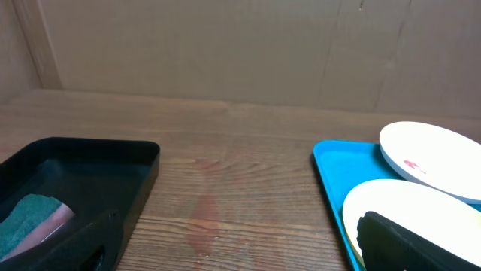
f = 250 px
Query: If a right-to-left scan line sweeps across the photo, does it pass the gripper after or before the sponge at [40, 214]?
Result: before
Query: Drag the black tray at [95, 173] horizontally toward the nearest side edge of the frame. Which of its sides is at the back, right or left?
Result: right
